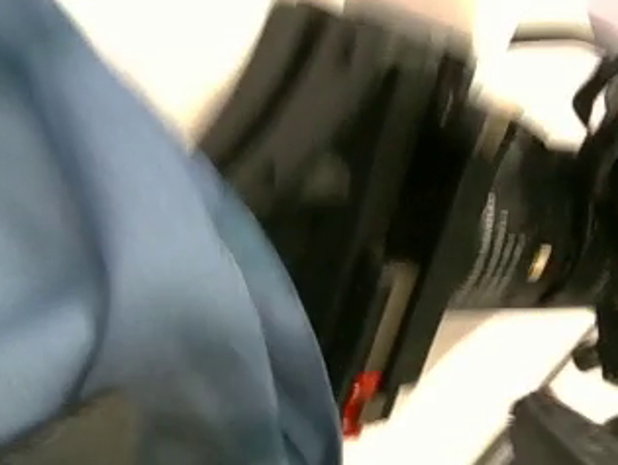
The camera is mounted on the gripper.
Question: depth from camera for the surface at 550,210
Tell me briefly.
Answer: Roughly 21.7 centimetres from the viewpoint.

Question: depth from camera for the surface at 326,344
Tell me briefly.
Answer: Roughly 19.2 centimetres from the viewpoint.

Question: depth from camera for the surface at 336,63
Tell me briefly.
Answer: Roughly 18.0 centimetres from the viewpoint.

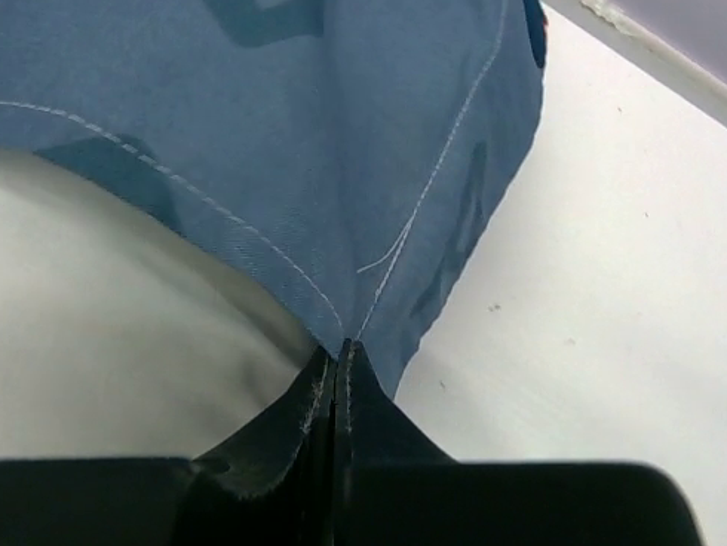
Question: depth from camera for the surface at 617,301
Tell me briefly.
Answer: Roughly 31.8 centimetres from the viewpoint.

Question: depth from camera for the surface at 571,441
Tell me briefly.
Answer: Roughly 29.2 centimetres from the viewpoint.

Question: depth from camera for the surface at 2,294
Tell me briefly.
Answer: Roughly 25.9 centimetres from the viewpoint.

